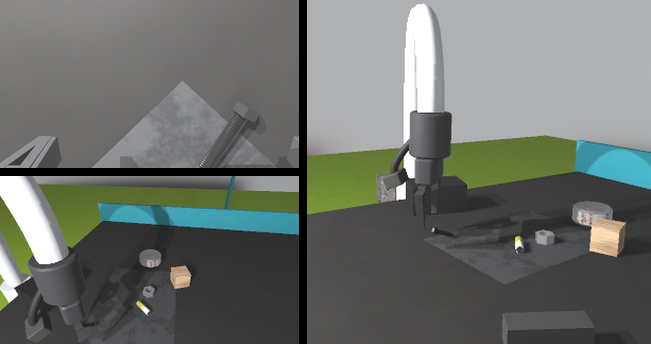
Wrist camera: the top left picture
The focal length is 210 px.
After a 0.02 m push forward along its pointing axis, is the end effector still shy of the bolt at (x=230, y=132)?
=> Yes
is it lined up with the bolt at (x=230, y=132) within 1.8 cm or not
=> No
